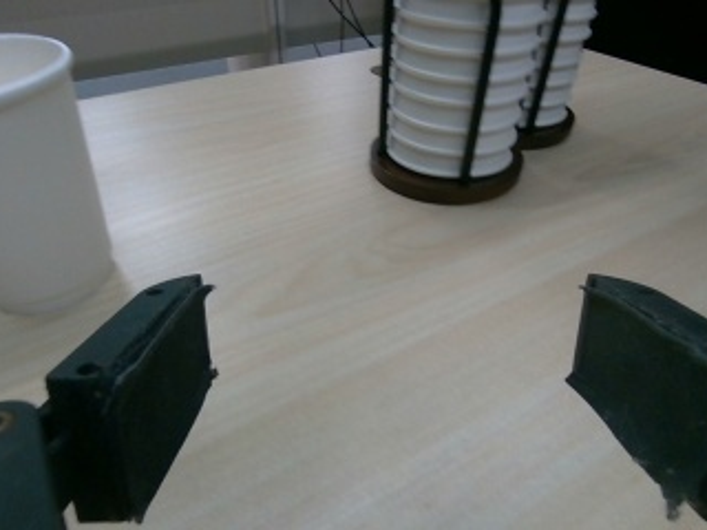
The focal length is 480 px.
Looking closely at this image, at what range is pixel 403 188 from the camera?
313 millimetres

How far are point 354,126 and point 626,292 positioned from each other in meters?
0.34

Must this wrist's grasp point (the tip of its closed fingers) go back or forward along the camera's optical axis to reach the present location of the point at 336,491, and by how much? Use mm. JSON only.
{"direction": "forward", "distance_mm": 53}

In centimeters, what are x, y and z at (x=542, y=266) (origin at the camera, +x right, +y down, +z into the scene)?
(10.4, 0.1, 26.2)

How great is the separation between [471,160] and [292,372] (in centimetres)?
17.1

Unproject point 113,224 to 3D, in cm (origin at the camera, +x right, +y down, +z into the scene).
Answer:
(-14.6, -2.5, 29.2)

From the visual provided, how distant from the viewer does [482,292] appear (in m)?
0.25

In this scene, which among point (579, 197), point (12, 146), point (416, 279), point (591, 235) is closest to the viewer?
point (12, 146)

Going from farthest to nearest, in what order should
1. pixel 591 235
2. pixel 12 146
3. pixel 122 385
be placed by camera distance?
pixel 591 235
pixel 12 146
pixel 122 385

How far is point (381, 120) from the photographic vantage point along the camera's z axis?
0.32 meters

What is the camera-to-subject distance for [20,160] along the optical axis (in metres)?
0.18

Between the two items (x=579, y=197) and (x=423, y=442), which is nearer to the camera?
(x=423, y=442)

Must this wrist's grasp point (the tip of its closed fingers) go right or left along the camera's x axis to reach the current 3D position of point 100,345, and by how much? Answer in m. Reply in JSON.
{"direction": "left", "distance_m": 0.047}

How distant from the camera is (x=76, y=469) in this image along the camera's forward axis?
6.5 centimetres

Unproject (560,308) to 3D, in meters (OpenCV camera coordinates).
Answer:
(0.103, 0.021, 0.237)

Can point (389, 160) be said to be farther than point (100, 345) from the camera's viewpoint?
Yes

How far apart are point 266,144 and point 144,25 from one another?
54.17 inches

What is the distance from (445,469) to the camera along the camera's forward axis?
0.17 m

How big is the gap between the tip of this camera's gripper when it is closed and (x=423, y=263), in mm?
153

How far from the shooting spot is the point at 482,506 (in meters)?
0.16

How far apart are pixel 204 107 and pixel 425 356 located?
0.34m

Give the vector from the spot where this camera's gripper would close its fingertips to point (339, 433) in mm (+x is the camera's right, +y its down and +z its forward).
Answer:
(-15, 57, 70)

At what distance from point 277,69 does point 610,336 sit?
51.0cm

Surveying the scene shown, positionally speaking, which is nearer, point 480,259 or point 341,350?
point 341,350

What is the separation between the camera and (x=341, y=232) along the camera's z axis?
286mm

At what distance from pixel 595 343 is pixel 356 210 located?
8.75 inches

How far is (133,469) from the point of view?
6.9 cm
